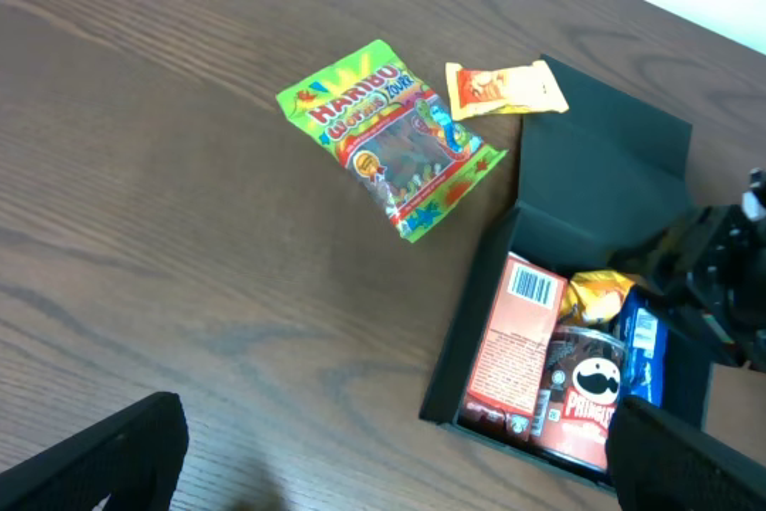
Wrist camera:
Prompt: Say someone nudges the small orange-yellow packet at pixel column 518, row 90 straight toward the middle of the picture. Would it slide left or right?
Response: Left

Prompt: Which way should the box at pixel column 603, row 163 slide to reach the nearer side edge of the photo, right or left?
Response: Right

